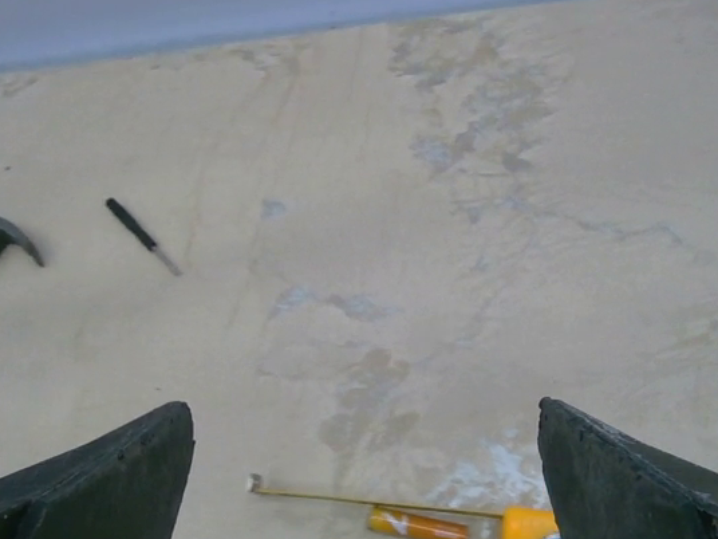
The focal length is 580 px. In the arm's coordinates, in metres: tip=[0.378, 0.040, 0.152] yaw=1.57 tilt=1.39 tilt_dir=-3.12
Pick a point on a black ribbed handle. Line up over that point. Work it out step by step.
Black ribbed handle: at (113, 204)
Spot straight below the gripper: (401, 527)
Offset right in the image: about -0.176 m
Offset up in the image: about 0.201 m
Image right, in the arm's axes = (cos(yaw), sin(yaw)) = (cos(1.57), sin(1.57)) = (0.001, 1.000)
Image up, in the arm's axes = (-sin(yaw), cos(yaw)) = (-1.000, 0.001)
Move = offset right * image right + offset up * image up = -0.176 * (0.001, 1.000) + 0.201 * (-1.000, 0.001) = (-0.201, -0.176) m
Goal = tip + move = (0.378, 0.040) + (-0.201, -0.176) = (0.177, -0.136) m
Length of the move = sqrt((-0.201)^2 + (-0.176)^2) = 0.267 m
Already lined up (within 0.02 m)? 0.267 >= 0.02, so no
